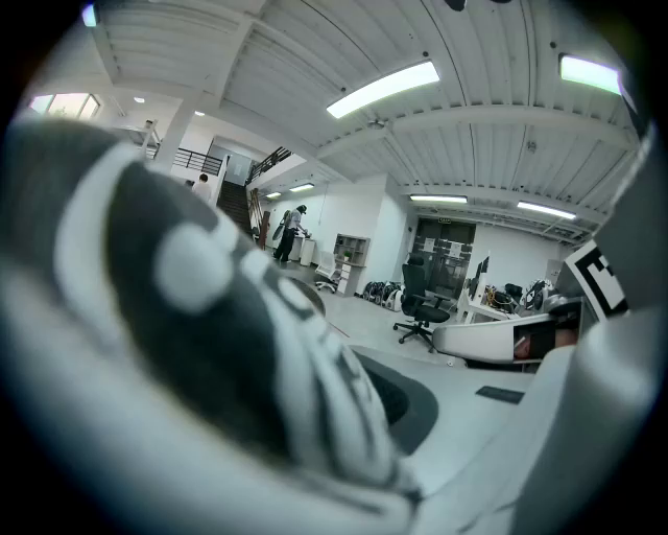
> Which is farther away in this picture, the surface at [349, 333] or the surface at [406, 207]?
surface at [406, 207]
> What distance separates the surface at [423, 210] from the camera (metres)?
4.32
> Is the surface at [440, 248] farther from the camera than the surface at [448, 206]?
yep
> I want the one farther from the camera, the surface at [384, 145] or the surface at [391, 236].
surface at [391, 236]
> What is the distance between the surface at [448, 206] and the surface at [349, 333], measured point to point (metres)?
4.22
